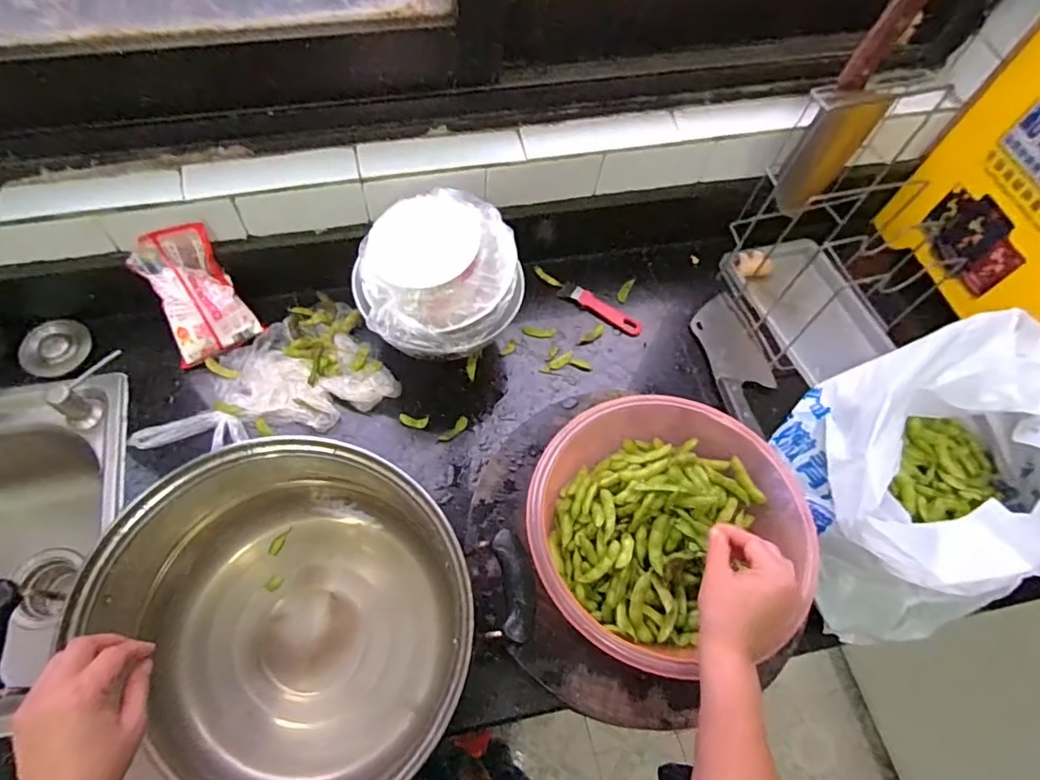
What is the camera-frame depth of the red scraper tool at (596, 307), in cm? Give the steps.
Edge pixels: (563, 286), (640, 334)
Real size parallel to the image plane ≈ 12.9 cm
Apparent size = √((640 - 563)² + (334 - 286)²) = 91 px
Focal length ≈ 540 px
Depth = focal length · real size / apparent size = 540 · 12.9 / 91 = 76.5 cm
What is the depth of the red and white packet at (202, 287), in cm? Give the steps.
Edge pixels: (155, 230), (223, 353)
Real size parallel to the image plane ≈ 17.5 cm
Apparent size = √((223 - 155)² + (353 - 230)²) = 141 px
Depth = focal length · real size / apparent size = 540 · 17.5 / 141 = 67.0 cm
